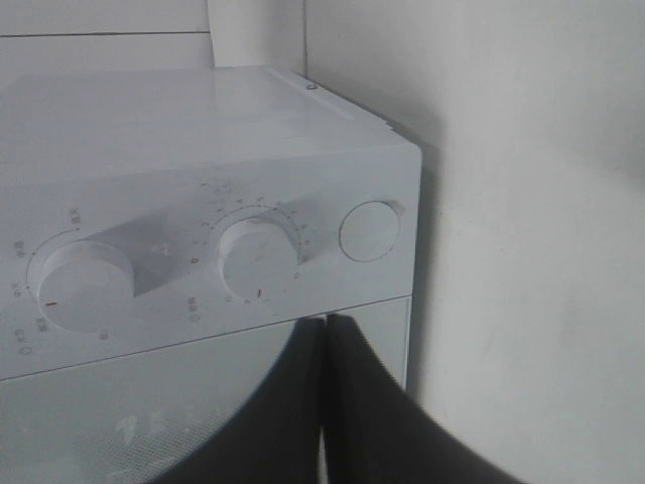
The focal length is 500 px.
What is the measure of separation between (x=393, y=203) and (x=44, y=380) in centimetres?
19.2

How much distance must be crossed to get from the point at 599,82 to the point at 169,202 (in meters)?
0.177

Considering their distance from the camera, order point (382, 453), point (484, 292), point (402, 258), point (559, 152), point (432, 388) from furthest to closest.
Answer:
point (432, 388), point (402, 258), point (484, 292), point (559, 152), point (382, 453)

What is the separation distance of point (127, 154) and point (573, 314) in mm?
208

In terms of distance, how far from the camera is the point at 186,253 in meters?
0.240

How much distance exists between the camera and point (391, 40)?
1.046 feet

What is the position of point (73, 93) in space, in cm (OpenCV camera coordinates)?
(-18.5, -9.6, 37.8)

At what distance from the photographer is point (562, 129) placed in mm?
194

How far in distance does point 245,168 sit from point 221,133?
0.054 metres

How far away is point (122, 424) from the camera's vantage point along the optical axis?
0.873 ft

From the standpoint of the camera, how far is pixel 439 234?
291 millimetres

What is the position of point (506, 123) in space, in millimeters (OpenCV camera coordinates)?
(82, -44, 224)

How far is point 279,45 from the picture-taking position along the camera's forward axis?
0.560 m

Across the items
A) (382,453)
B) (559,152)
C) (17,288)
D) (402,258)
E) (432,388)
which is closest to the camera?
(382,453)

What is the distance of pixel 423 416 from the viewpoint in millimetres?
76

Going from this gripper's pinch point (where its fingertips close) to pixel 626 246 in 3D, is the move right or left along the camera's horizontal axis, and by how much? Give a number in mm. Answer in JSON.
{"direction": "right", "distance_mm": 104}

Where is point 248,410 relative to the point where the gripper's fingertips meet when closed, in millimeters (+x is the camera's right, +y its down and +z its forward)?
(-12, -2, -43)

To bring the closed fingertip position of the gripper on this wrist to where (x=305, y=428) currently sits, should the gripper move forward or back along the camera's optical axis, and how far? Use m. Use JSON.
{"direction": "back", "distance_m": 0.047}

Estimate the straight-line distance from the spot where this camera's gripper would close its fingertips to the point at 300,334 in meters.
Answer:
0.018

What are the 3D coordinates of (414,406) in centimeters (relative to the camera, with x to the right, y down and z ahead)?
(1.5, 2.9, 7.9)

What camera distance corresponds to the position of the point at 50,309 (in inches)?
8.32

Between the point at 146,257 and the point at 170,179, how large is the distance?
39 mm

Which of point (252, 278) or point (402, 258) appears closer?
point (252, 278)

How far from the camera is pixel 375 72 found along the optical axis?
347mm

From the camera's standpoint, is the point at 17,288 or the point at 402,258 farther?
the point at 402,258

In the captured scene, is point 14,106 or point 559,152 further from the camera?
point 14,106
